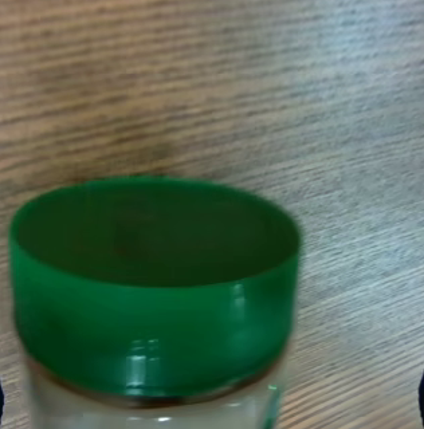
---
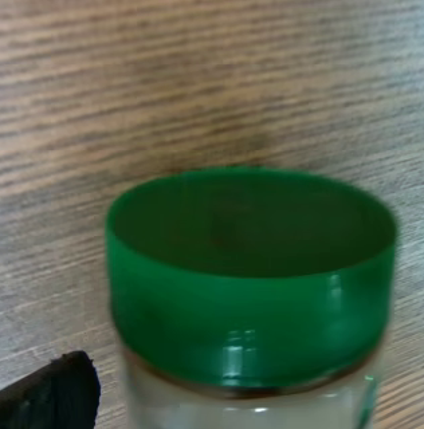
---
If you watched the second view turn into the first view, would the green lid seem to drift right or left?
Left.
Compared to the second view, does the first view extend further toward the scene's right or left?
Right.
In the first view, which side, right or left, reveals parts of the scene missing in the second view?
Right.
